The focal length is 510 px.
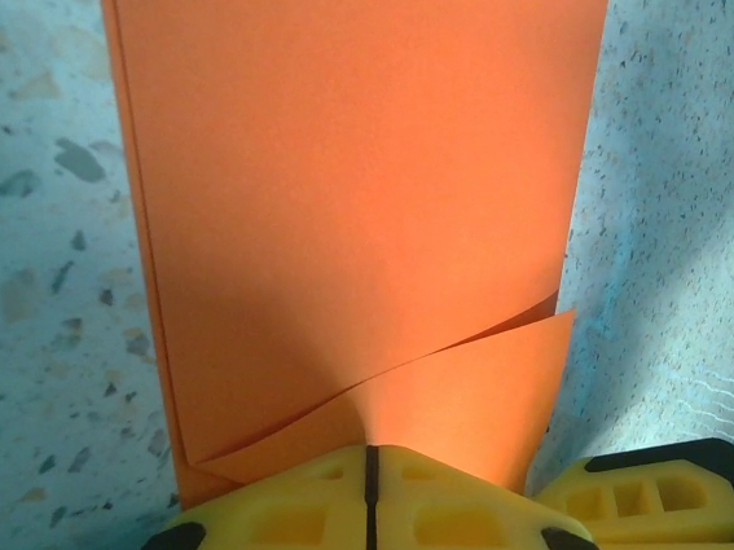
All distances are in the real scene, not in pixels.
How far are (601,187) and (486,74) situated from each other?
59 mm

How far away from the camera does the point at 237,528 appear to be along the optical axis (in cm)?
6.3

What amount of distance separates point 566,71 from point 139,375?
3.93 inches

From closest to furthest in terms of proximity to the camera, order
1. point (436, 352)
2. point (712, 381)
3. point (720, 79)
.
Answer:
1. point (436, 352)
2. point (720, 79)
3. point (712, 381)

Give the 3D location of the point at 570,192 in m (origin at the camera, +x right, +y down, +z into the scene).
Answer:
(0.048, -0.019, 0.119)

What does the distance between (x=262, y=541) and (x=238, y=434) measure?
15 millimetres

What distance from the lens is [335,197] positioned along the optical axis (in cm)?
7.4

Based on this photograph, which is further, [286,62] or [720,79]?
[720,79]

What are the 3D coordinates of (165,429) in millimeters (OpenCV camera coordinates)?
(-26, 20, 65)

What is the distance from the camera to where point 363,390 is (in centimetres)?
8.7

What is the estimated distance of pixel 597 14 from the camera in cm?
11.0

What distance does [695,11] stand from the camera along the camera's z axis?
145 millimetres

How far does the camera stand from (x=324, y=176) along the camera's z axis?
7.2 cm

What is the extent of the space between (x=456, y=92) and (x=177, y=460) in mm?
71

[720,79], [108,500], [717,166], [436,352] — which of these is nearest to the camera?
[108,500]

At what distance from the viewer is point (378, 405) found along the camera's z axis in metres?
0.091

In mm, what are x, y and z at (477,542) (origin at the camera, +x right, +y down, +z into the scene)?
(15, 38, 69)

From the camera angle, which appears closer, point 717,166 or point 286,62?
point 286,62

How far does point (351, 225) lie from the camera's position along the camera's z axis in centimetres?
7.7

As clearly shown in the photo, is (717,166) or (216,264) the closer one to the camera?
(216,264)

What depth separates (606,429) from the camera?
0.183 m

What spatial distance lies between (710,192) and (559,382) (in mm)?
115
